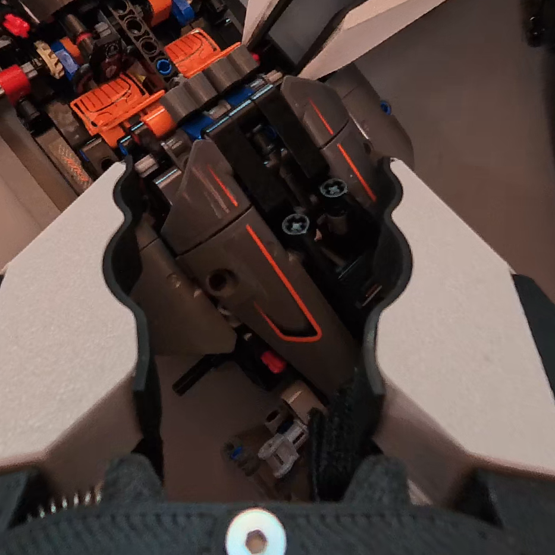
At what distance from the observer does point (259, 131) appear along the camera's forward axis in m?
0.130

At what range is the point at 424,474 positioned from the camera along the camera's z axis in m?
0.072

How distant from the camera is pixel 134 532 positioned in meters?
0.054

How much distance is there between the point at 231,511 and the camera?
0.183 ft

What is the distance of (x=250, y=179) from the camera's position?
0.127 meters

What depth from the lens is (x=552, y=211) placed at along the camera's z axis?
249 millimetres
